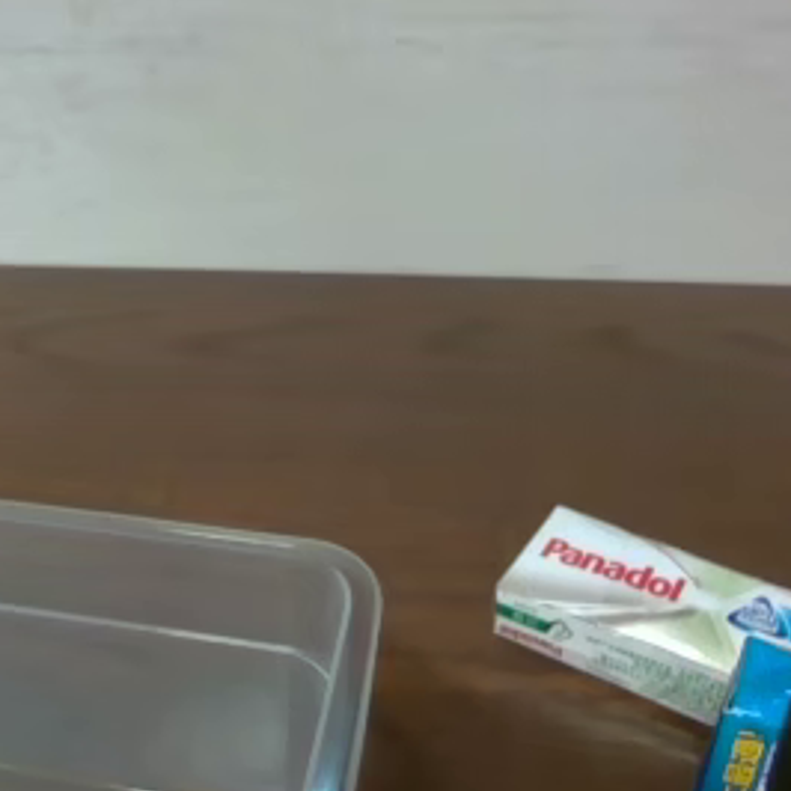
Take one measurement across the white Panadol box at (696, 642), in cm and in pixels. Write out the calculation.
Real span ≈ 5.0 cm
Edges: (673, 710), (723, 570)
Span in the image = √((723 - 673)² + (710 - 570)²) = 149 px
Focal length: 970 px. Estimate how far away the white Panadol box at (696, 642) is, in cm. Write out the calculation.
Distance = focal length × real span / span in the image = 970 × 5.0 / 149 = 32.6 cm
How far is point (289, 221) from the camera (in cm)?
58.9
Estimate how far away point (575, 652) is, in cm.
32.1
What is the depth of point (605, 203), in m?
0.565
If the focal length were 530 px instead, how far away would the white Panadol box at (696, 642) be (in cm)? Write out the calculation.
Distance = focal length × real span / span in the image = 530 × 5.0 / 149 = 17.8 cm
